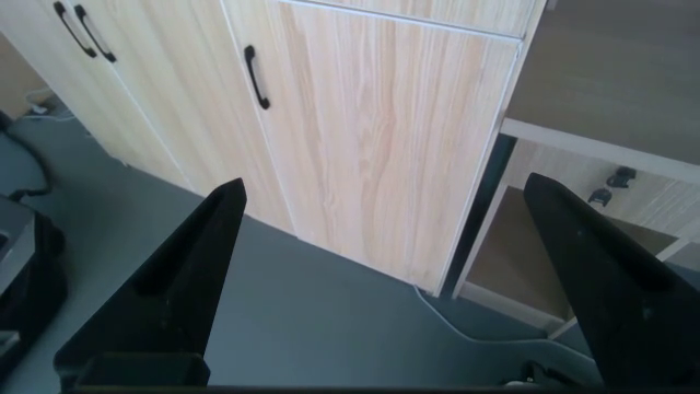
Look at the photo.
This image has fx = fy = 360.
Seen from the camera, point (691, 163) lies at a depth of 390 millimeters.
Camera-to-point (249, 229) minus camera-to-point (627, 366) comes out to 1090 millimeters.
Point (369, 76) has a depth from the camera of 485 millimeters.
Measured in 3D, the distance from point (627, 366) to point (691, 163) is 452 millimeters.
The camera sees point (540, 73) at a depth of 496 millimeters.
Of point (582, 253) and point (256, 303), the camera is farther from point (256, 303).
